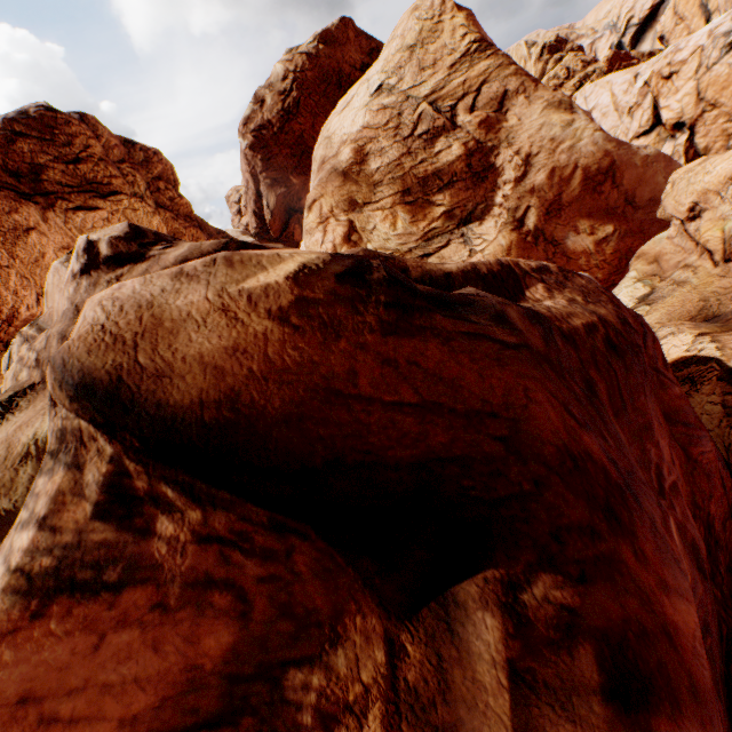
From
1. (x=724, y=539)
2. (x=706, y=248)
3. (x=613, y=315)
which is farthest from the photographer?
(x=706, y=248)

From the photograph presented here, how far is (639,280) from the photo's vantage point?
19.7 m

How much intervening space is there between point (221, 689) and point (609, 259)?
30082 mm

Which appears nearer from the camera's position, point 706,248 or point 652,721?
point 652,721

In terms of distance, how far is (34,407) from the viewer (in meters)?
5.83

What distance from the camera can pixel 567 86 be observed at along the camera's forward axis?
59.8 metres

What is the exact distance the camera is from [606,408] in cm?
644

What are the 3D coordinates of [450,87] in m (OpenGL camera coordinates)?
(6.43, 21.29, -27.98)

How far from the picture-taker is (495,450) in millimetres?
4305

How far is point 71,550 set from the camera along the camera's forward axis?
339 centimetres

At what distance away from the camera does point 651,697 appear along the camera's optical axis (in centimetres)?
351

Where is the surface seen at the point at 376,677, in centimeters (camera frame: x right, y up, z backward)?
(10, -291, -342)

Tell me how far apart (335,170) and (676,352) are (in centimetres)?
2584

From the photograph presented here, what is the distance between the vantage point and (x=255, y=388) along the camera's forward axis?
381cm

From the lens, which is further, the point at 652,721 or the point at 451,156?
the point at 451,156

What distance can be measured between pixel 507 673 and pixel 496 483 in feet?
5.56

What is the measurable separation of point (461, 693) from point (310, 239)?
31820 millimetres

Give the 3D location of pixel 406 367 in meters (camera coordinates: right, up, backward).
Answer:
(0.45, -0.02, -4.06)

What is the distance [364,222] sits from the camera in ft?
94.2

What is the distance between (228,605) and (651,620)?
14.7ft

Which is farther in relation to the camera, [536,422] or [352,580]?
[536,422]

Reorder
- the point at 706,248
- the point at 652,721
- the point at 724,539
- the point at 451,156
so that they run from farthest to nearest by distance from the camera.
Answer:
the point at 451,156 → the point at 706,248 → the point at 724,539 → the point at 652,721

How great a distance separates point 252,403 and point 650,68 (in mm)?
69004
